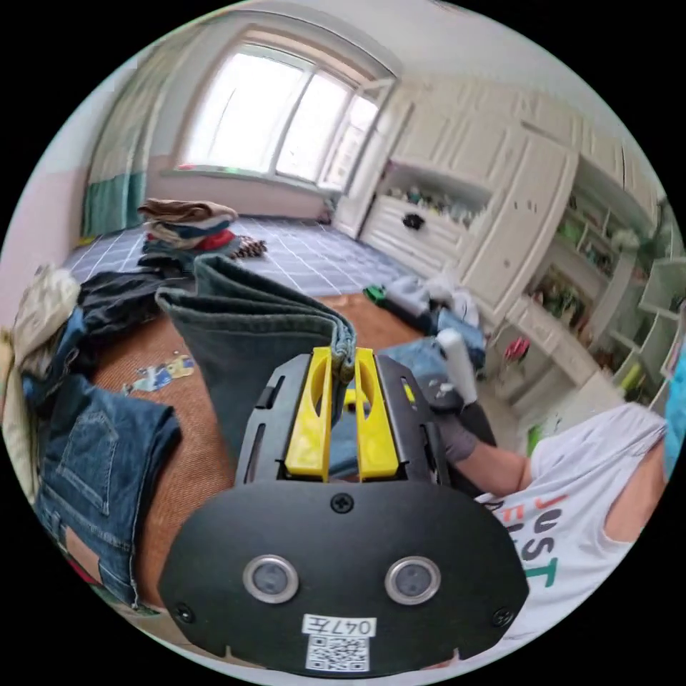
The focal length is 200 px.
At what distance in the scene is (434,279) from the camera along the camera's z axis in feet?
5.852

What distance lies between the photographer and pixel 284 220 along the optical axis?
7.895ft

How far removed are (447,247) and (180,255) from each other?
2135 mm

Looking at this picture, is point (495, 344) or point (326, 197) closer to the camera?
point (495, 344)

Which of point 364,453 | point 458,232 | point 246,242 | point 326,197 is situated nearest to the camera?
point 364,453

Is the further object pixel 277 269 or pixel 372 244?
pixel 372 244

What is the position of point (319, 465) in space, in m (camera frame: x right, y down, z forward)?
(-0.009, 0.041, 0.062)

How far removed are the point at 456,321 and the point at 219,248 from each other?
1.519 metres

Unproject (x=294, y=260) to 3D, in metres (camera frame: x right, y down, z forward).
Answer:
(-0.377, -0.642, 1.377)

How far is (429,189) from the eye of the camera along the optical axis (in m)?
2.017

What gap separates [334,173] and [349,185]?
0.547 meters

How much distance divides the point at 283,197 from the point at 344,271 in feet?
5.844

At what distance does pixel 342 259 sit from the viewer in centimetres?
176.0

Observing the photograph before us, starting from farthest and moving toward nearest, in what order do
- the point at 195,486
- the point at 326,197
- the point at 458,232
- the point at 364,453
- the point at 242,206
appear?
the point at 326,197 → the point at 242,206 → the point at 458,232 → the point at 195,486 → the point at 364,453

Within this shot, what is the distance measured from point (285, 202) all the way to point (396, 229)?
1561 millimetres

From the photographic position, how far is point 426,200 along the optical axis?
199.1cm

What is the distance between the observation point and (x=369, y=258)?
6.881 ft

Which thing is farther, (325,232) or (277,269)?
(325,232)

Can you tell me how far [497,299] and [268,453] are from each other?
207.7 centimetres

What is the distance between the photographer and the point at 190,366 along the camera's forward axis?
464 mm

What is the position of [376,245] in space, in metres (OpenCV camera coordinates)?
(0.382, -1.275, 2.311)

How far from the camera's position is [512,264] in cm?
130.9

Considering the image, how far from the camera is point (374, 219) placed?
222.0 centimetres
